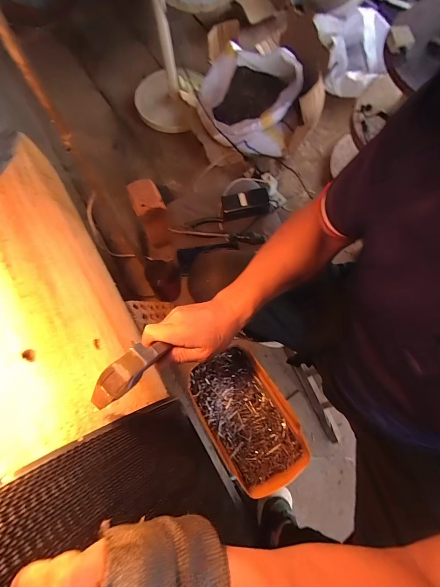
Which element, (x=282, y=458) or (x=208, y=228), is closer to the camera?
(x=282, y=458)

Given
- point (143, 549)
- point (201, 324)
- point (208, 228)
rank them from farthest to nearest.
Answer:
point (208, 228) → point (201, 324) → point (143, 549)

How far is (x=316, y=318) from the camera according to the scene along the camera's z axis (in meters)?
0.504

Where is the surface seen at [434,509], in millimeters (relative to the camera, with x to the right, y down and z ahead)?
(319, 322, 424)

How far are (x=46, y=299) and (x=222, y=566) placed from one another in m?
0.325

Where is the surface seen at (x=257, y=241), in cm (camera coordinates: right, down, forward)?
(9.9, -13.8, 76.0)

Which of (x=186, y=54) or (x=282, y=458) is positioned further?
(x=186, y=54)

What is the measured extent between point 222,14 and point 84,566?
1794mm

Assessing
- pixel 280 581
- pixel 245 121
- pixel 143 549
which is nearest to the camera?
pixel 143 549

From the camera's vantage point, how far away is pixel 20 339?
0.978 ft

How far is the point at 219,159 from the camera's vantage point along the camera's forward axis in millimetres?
1087

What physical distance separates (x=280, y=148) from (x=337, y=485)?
1.120 meters

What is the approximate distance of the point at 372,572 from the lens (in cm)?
24.0

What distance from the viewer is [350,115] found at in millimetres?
1081

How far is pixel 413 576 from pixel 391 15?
161.8cm

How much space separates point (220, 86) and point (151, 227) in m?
0.590

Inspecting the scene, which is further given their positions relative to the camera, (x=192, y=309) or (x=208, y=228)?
(x=208, y=228)

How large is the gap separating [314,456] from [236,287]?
2.209ft

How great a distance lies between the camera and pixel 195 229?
30.52 inches

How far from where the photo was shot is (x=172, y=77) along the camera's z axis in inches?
46.93

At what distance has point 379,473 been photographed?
19.16 inches

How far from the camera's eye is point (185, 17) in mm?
1136

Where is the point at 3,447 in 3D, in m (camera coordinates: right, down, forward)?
(-0.184, 0.131, 0.239)
